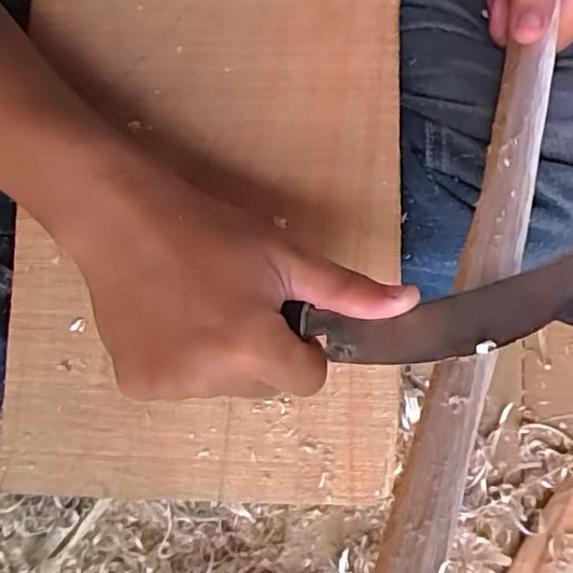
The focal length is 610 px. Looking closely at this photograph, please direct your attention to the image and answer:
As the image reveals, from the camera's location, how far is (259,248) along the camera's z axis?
0.23 meters

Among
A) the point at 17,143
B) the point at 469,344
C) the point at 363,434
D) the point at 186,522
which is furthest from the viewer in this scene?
the point at 186,522

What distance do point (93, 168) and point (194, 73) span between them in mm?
99

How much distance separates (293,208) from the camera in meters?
0.30

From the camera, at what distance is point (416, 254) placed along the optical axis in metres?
0.32

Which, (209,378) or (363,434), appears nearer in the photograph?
(209,378)

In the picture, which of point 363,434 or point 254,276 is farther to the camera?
point 363,434

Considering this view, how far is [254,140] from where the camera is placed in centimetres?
30.9

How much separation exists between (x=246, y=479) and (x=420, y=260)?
141mm

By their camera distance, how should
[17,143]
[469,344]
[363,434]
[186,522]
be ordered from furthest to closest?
1. [186,522]
2. [363,434]
3. [17,143]
4. [469,344]

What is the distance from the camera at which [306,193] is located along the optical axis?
12.00 inches

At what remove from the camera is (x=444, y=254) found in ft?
1.04

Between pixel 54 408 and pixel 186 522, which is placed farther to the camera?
pixel 186 522

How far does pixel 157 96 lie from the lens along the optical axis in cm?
31.7

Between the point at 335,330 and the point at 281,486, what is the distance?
0.10 meters

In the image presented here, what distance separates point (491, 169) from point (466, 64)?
3.19 inches

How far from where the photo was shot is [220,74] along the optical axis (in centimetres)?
31.2

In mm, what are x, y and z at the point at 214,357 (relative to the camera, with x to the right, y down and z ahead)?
(-26, 25, 221)

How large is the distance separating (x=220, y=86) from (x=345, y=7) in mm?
78

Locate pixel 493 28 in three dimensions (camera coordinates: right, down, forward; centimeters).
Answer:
(11.3, -14.1, 32.4)

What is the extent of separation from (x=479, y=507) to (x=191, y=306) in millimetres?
339

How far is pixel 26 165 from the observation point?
24.1cm

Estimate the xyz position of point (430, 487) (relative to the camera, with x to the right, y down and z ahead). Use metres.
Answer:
(0.045, 0.062, 0.198)
